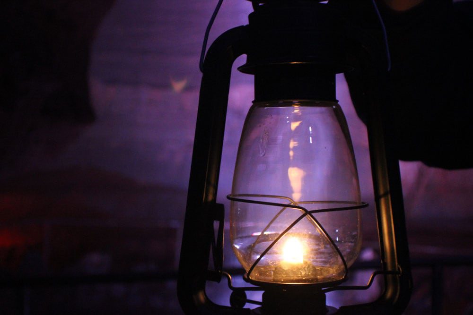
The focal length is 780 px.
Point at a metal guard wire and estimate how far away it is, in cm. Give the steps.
Pixel: (297, 220)
Endpoints: (226, 197), (367, 206)
Size in the image = √((367 - 226)² + (206 - 197)²) = 141 px
Physical size ≈ 9.5 cm
Depth = focal length · physical size / size in the image = 780 · 9.5 / 141 = 52.6 cm
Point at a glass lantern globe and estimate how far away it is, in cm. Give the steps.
Pixel: (295, 194)
Endpoints: (294, 101), (295, 282)
Size in the image = √((295 - 294)² + (282 - 101)²) = 181 px
Physical size ≈ 12.9 cm
Depth = focal length · physical size / size in the image = 780 · 12.9 / 181 = 55.6 cm
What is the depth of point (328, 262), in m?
0.541
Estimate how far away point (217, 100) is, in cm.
53.3
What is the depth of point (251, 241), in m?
0.561
